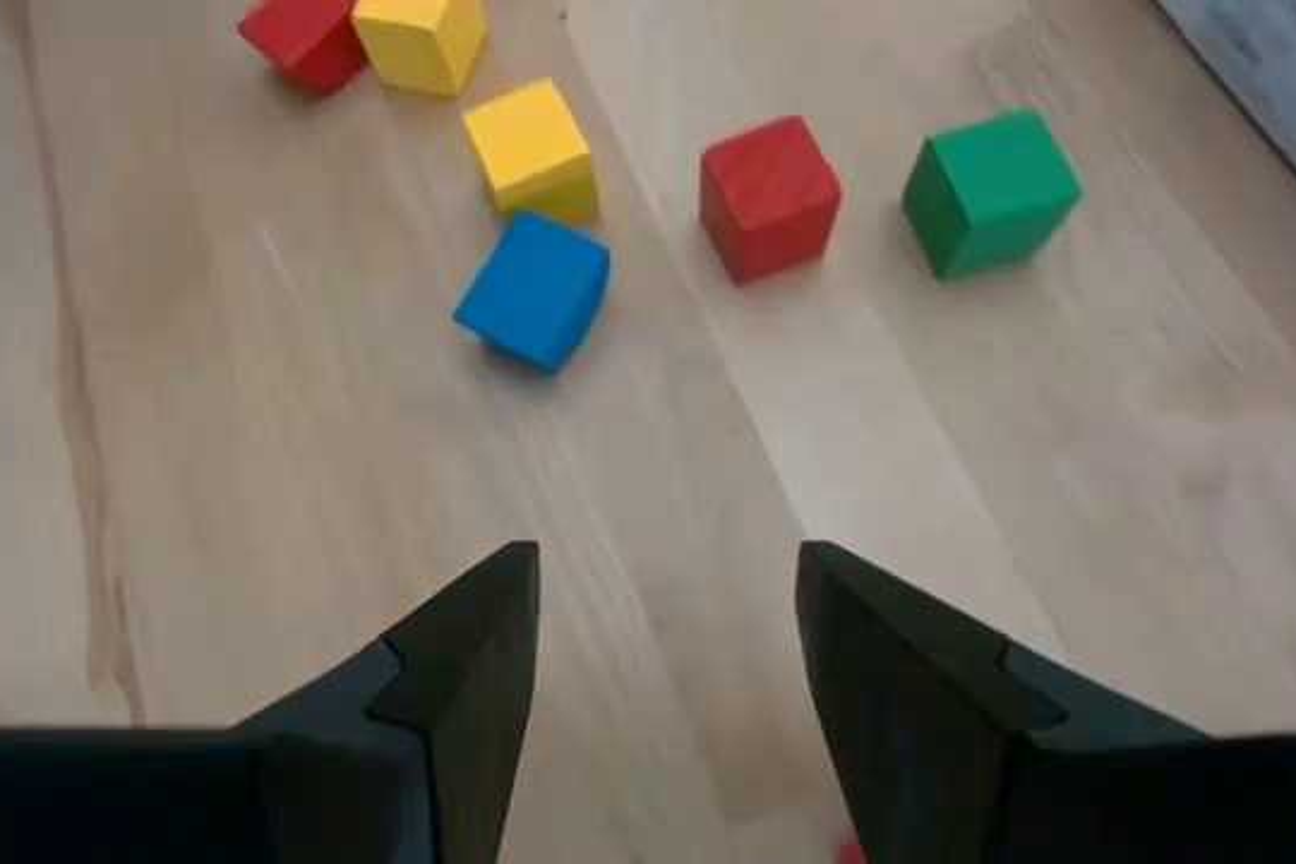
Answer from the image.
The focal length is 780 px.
Operator: Using the green cube at (x=994, y=195) as the anchor, say whether the blue cube at (x=534, y=286) is right or left of it in the image.
a. left b. right
Robot: a. left
Operator: Along the horizontal axis of the image, is the yellow cube at (x=531, y=147) left or right of the red cube at (x=769, y=195)?
a. right b. left
Robot: b. left
Operator: Is the red cube at (x=769, y=195) over 6 cm wide?
a. Yes b. No
Robot: b. No
Operator: If someone slid the yellow cube at (x=531, y=147) over to the blue cube at (x=534, y=286), would it travel up or down in the frame?
a. up b. down
Robot: b. down
